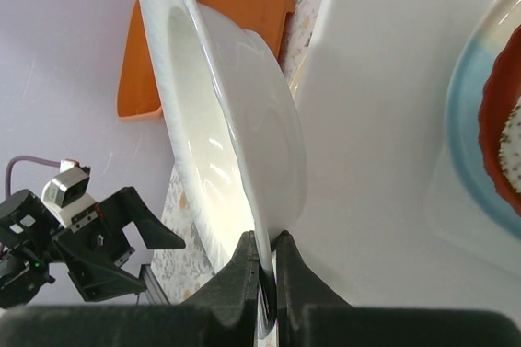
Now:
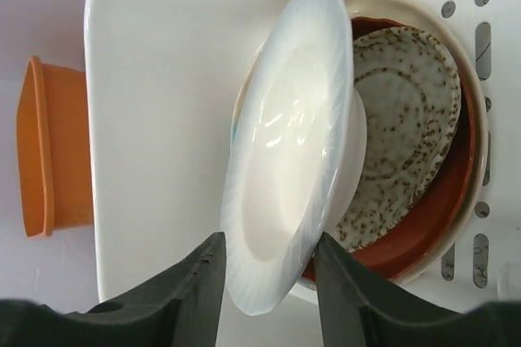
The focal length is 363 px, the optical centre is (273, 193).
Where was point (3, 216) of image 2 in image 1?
[95, 91]
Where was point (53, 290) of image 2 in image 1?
[120, 180]
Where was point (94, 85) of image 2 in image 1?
out of view
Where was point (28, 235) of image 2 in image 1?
[120, 115]
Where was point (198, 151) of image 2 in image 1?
[420, 54]
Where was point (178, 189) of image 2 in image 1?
[387, 90]
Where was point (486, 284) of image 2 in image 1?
out of view
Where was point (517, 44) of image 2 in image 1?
out of view
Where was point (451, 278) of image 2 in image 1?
out of view
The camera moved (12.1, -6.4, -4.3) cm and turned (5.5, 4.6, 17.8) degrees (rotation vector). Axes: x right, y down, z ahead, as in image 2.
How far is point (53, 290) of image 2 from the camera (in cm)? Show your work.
Same point in image 1: (120, 180)
Lens distortion: small
Without the rotation = (120, 180) rotated by (-5.5, -4.6, -17.8) degrees = (93, 269)
Disparity in x = 93 - 53 = 40 px
Pixels from centre = 93 - 273 = -180 px
Depth = (focal length * move right - pixels from centre * move ahead) / disparity = (363 * 12.1 - (-180) * (-4.3)) / 40 = (4392.3 - 774) / 40 = 3618.3 / 40 = 90.5 cm
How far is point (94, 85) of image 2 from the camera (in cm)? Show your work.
Same point in image 1: out of view, so can't triangulate
Depth ~ 27.4 cm
